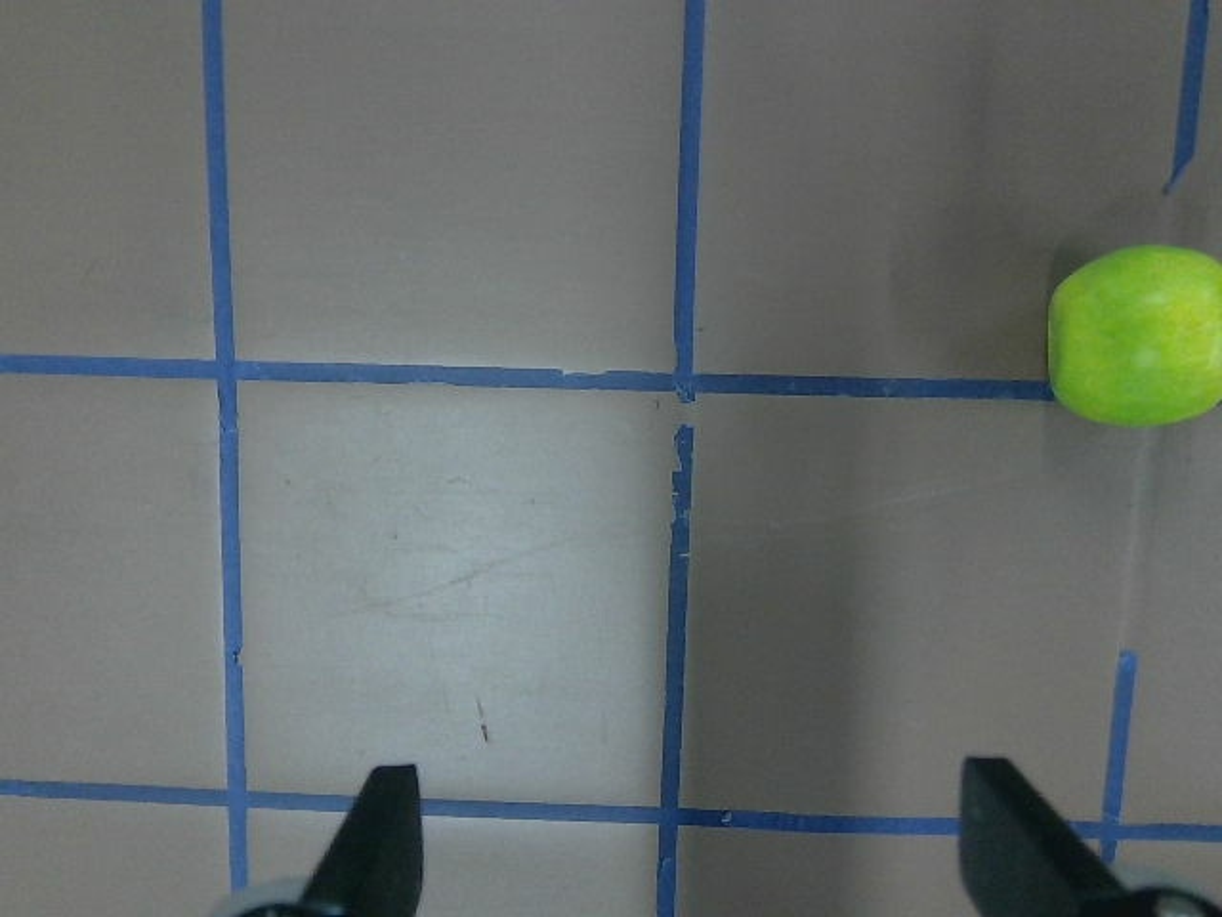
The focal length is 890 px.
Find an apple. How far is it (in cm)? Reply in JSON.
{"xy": [1135, 316], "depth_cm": 38.2}
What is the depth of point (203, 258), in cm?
45.5
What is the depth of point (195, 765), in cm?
49.3
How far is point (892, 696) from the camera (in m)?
0.48
